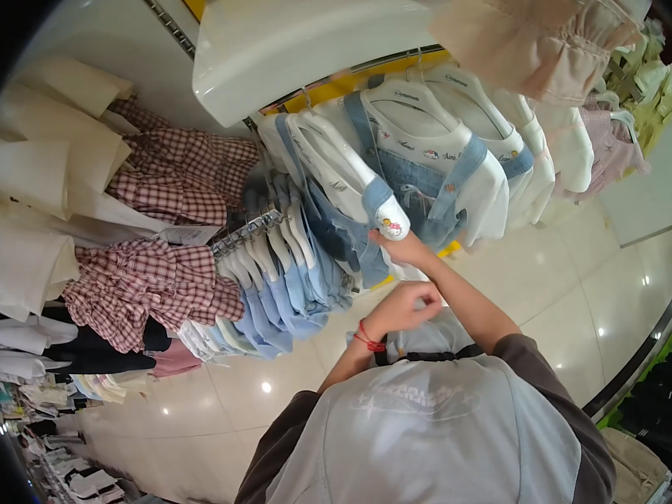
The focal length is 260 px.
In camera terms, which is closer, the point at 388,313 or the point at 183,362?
the point at 388,313

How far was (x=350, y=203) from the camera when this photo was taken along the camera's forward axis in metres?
0.43

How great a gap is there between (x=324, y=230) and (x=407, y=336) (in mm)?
395

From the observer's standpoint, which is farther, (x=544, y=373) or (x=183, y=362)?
(x=183, y=362)

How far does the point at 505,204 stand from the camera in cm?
36.2

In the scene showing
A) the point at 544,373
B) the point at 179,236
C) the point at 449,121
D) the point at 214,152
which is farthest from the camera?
the point at 214,152

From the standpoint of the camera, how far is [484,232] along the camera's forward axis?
1.443 ft

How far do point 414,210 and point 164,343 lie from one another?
927 mm

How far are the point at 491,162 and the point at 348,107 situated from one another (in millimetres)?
229

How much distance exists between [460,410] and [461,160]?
32.3cm

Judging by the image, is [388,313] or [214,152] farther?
[214,152]

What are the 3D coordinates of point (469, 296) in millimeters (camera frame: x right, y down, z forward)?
(193, 64, 334)

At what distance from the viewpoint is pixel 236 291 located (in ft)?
1.34

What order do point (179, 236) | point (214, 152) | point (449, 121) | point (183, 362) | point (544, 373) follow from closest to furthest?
point (544, 373)
point (449, 121)
point (179, 236)
point (214, 152)
point (183, 362)

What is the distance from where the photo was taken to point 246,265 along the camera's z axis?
0.54 metres

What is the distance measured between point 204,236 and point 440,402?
44.5 centimetres

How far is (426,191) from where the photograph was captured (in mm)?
461

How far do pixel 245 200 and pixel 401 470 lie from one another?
66.1 cm

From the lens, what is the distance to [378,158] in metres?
0.45

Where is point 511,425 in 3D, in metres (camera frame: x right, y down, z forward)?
(0.147, 0.149, 0.145)

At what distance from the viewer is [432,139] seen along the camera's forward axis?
13.65 inches

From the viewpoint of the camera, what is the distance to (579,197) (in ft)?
2.11

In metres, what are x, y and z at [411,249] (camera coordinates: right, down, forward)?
(0.119, -0.004, 0.397)
